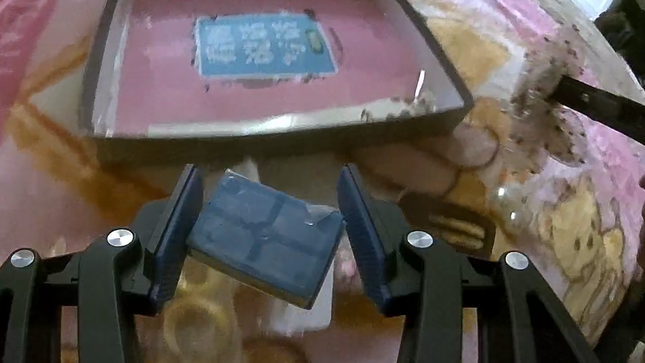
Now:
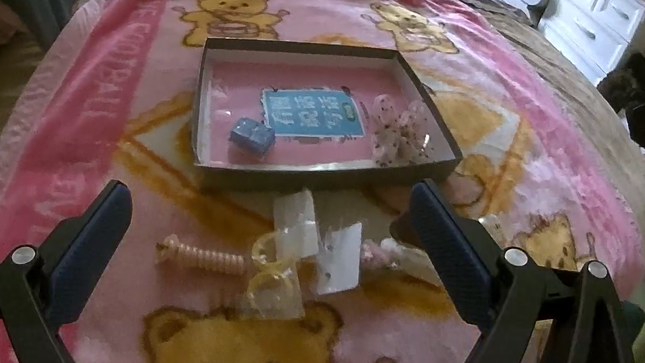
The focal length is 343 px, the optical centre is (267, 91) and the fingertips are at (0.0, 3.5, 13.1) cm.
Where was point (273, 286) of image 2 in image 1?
[199, 323]
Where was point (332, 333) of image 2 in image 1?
out of view
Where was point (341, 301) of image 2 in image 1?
[306, 337]
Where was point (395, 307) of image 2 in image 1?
[389, 336]
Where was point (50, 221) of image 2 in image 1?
out of view
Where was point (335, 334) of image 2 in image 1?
out of view
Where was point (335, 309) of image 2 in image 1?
[299, 349]
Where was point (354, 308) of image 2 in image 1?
[328, 344]
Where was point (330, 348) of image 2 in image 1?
out of view
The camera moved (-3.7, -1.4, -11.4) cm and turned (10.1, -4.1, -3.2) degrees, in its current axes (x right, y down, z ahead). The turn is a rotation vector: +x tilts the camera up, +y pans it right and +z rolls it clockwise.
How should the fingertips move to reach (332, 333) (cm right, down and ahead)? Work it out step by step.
Same point in image 1: out of view, so can't triangulate
Estimated depth: about 21.6 cm
Right of the camera: about 5.0 cm
Down from the camera: about 19.0 cm
From the fingertips = (right, down, depth) - fingertips = (5.0, 19.0, 21.6) - (0.0, 3.5, 13.1) = (5.0, 15.5, 8.5) cm
Would the fingertips close on that exact spot? no
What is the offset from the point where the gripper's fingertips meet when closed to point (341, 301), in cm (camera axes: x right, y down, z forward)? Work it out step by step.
Same point in image 1: (306, 337)
Lens distortion: large, but it has little effect on this depth
Corrected for the turn = (306, 337) rotated by (-10.1, 4.1, 3.2) degrees = (322, 450)
Disparity in y = 450 - 301 = 149 px
Pixels from centre = 450 - 91 = 359 px
Depth = (focal length * move down - pixels from centre * move ahead) / disparity = (343 * (-1.4) - 359 * (-11.4)) / 149 = (-480.2 - (-4092.6)) / 149 = 3612.4 / 149 = 24.2 cm
Right of the camera: about 6.1 cm
Down from the camera: about 17.5 cm
From the fingertips = (right, down, depth) - fingertips = (6.1, 17.5, 24.2) - (0.0, 3.5, 13.1) = (6.1, 14.0, 11.1) cm
Would the fingertips close on that exact spot? no
